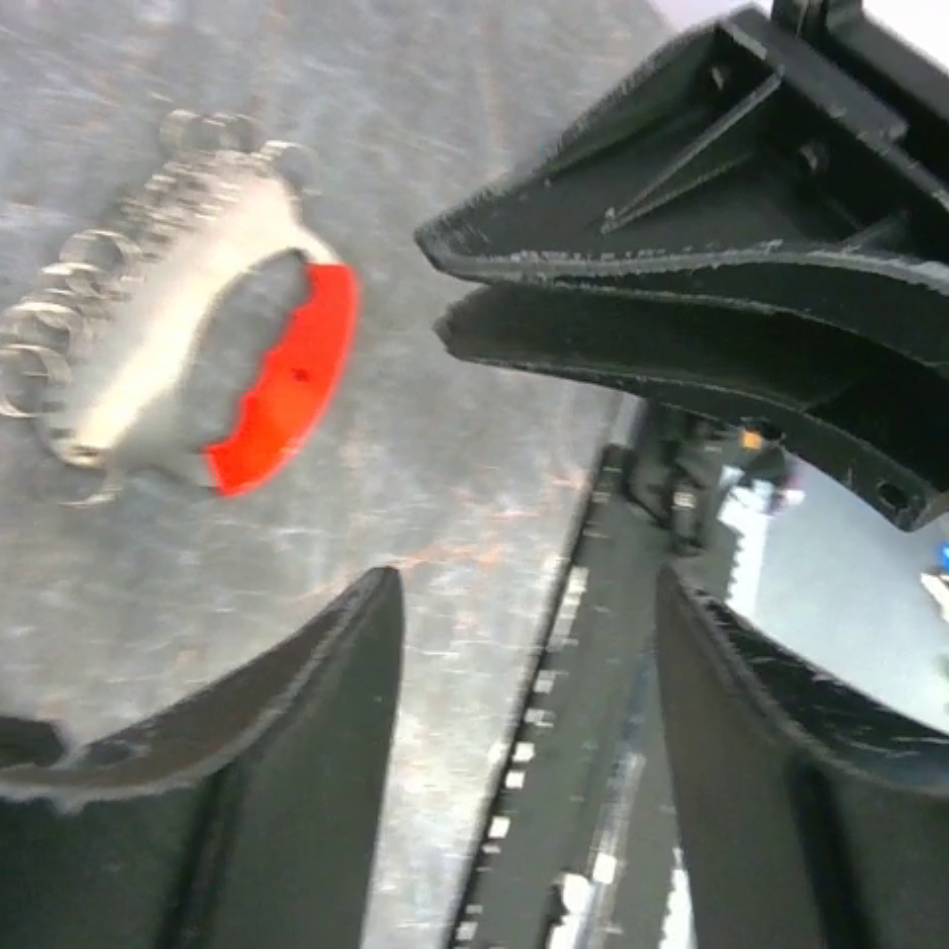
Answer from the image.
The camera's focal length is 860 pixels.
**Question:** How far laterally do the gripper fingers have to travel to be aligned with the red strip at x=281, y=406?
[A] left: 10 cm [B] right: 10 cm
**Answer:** [A]

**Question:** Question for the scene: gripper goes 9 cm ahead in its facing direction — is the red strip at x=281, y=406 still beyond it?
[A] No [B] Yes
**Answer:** [B]

